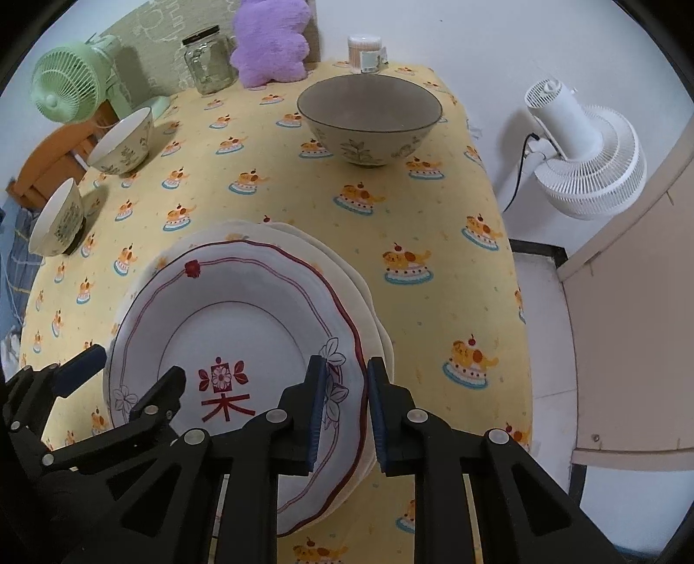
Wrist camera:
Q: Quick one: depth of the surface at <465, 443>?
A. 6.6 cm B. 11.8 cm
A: A
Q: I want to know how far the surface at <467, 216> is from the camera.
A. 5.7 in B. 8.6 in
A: B
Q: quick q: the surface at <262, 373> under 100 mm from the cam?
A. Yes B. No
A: B
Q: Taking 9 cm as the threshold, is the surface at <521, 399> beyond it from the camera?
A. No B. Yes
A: B
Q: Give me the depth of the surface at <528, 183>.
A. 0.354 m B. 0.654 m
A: B
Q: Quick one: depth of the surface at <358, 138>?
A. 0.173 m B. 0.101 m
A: A
